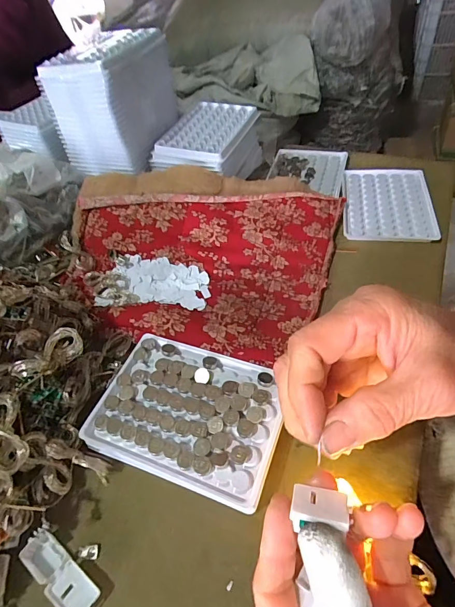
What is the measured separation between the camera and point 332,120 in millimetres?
1476

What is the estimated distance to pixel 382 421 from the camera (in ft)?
0.53

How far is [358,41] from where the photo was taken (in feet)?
4.34

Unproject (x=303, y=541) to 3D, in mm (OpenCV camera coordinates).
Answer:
(34, 105, 165)

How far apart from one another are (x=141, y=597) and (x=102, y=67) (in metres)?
0.43

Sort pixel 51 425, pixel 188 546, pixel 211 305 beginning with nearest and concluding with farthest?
1. pixel 188 546
2. pixel 51 425
3. pixel 211 305

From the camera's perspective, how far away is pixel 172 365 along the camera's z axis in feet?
0.95

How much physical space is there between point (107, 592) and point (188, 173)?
36.7cm

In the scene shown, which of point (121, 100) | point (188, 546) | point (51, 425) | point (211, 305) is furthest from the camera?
point (121, 100)

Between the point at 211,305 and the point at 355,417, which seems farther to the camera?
the point at 211,305

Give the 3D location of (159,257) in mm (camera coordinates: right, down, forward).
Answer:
(-71, -48, 390)

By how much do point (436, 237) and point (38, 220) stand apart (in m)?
0.43

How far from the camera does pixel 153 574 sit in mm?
221

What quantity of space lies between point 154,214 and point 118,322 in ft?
0.42

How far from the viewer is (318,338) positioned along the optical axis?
0.17 m

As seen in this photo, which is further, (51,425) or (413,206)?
(413,206)

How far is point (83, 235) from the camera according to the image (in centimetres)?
40.5

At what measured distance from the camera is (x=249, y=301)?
348 mm

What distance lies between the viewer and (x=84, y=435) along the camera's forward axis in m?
0.26

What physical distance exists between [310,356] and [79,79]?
37.1 centimetres

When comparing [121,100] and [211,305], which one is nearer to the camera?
[211,305]

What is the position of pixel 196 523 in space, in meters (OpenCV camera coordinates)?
(-0.020, 0.140, 0.238)

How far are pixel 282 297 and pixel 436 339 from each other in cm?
18.2
